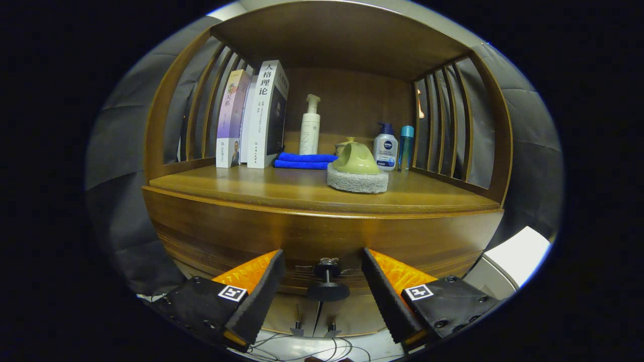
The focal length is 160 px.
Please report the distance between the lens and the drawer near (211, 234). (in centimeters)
about 13.5 cm

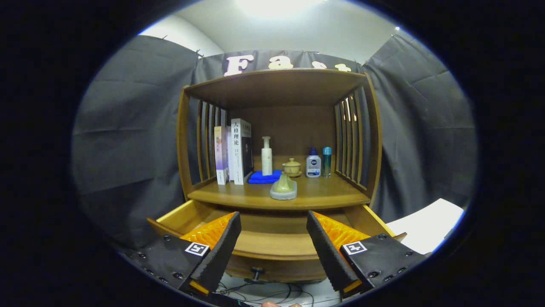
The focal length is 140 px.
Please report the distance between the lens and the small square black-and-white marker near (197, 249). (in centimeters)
about 5.9 cm

